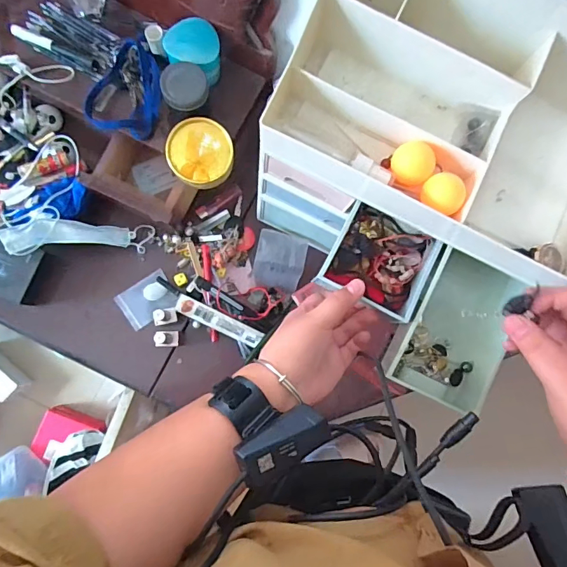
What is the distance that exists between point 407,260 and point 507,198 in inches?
4.35

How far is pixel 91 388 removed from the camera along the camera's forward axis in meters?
1.237

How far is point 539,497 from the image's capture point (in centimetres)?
31.0

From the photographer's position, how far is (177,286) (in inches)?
25.29

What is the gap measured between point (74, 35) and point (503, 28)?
0.525m

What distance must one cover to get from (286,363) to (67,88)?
0.489 metres

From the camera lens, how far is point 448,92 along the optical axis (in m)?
0.412

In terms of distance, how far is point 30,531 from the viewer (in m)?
0.255

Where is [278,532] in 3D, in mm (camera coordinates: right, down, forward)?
(-4, 170, 293)

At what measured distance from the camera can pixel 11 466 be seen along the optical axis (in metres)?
1.107

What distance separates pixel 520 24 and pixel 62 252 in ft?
1.991

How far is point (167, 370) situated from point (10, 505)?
36.7cm

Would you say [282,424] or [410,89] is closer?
[282,424]

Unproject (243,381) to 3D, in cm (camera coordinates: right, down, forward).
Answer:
(-3.4, 8.2, 35.9)

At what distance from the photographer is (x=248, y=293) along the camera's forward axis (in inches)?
25.56

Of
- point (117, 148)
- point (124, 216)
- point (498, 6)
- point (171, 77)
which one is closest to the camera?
point (498, 6)

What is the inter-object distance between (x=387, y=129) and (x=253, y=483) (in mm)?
324

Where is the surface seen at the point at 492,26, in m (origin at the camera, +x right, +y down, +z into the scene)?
(0.192, -0.236, 0.394)

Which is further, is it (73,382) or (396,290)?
(73,382)

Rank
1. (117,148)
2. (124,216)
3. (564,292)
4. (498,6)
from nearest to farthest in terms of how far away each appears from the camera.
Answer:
1. (564,292)
2. (498,6)
3. (117,148)
4. (124,216)

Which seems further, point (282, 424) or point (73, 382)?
point (73, 382)

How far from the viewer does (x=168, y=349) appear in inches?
25.12

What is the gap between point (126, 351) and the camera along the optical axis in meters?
0.641
